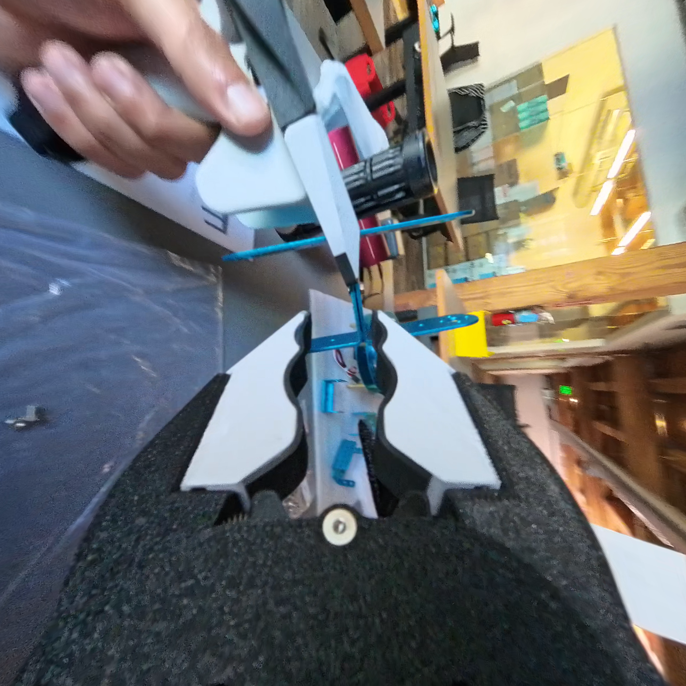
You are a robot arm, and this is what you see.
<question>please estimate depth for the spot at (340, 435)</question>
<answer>Approximately 41.9 cm.</answer>
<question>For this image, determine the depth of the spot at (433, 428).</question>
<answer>Approximately 7.5 cm.</answer>
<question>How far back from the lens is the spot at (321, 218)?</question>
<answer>Approximately 12.0 cm.</answer>
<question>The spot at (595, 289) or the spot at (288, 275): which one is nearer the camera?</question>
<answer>The spot at (288, 275).</answer>
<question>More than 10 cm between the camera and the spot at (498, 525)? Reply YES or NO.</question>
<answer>NO.</answer>
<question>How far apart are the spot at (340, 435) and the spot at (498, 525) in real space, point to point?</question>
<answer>Approximately 37.9 cm.</answer>
